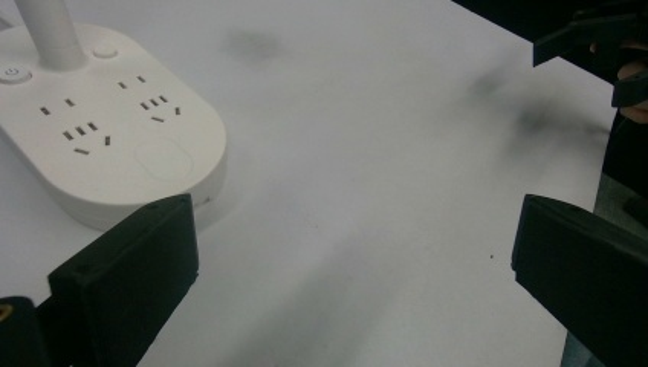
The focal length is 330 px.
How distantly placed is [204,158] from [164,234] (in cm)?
12.7

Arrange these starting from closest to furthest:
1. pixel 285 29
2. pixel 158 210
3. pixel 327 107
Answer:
pixel 158 210, pixel 327 107, pixel 285 29

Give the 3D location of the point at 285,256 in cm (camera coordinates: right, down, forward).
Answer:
(-2.4, 4.4, 20.4)

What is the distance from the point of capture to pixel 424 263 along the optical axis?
0.733 ft

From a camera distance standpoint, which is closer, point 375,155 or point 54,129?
point 54,129

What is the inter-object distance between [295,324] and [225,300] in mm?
41

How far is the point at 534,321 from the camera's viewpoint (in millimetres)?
215

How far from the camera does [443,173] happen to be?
28.2 cm

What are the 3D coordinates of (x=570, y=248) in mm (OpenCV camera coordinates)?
(53, 14, 71)

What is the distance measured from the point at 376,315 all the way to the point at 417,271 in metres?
0.04

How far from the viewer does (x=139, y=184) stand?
0.567ft

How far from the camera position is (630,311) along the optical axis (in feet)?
0.20

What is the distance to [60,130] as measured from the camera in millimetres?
180

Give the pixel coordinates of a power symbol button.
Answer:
(14,74)

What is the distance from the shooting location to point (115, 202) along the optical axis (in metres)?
0.16

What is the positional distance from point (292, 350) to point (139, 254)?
131mm

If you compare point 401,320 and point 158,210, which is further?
point 401,320

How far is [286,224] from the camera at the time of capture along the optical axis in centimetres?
21.7
